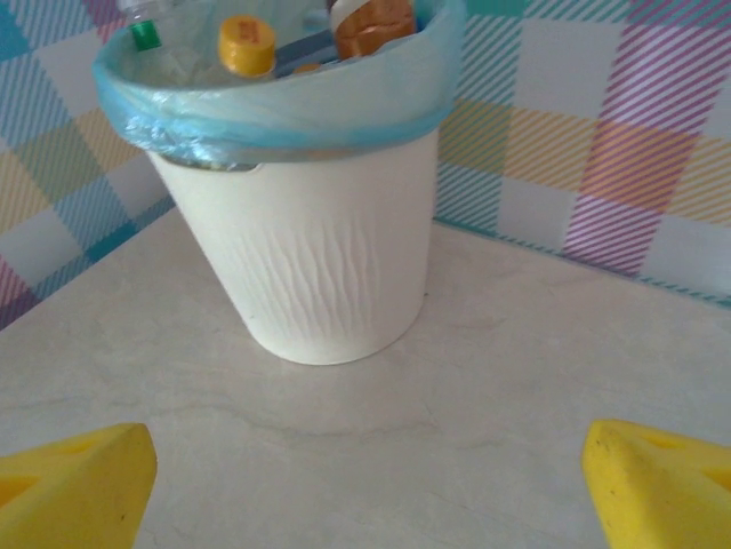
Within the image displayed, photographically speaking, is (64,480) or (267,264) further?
(267,264)

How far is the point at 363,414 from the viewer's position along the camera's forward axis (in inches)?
16.79

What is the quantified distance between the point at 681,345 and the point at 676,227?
0.412ft

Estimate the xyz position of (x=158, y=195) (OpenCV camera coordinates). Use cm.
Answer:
(-34.4, -13.8, 76.2)

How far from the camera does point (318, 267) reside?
0.361 m

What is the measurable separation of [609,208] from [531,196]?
8.6cm

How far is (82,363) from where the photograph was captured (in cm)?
50.8

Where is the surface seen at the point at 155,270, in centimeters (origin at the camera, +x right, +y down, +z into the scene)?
(-27.9, -0.8, 61.1)

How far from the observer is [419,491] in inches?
14.63

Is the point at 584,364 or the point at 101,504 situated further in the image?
the point at 584,364

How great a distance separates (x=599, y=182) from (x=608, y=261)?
0.351ft

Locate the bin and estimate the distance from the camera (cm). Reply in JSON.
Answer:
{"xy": [308, 240], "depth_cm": 33.7}

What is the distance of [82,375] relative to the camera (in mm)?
494

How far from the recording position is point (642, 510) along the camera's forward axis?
0.247 ft

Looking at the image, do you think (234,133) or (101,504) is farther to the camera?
(234,133)

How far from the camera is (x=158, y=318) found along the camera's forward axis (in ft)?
1.789

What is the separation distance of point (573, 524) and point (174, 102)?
0.408m

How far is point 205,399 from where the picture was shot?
0.456 meters
